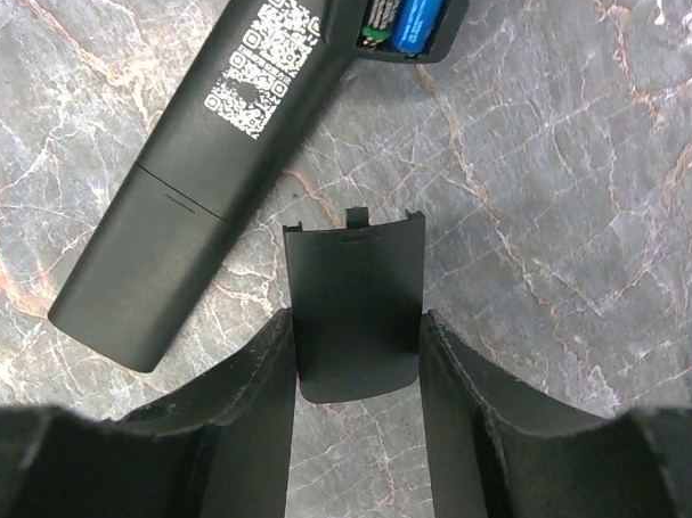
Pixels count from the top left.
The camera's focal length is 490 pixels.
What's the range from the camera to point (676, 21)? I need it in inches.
6.4 inches.
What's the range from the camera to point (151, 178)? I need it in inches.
6.1 inches.
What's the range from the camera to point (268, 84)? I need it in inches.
5.9 inches.
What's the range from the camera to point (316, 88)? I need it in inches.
6.0 inches.
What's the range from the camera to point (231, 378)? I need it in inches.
3.6 inches.
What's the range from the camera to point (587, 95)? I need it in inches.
6.6 inches.
